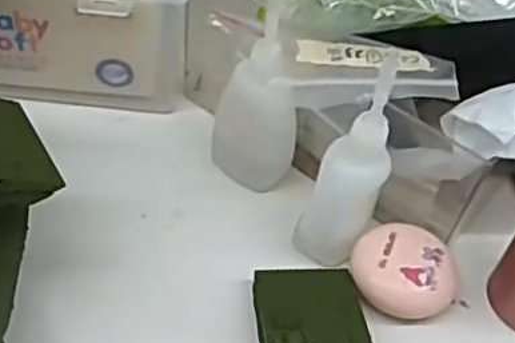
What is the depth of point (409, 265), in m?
0.35
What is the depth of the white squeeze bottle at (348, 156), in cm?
34.1
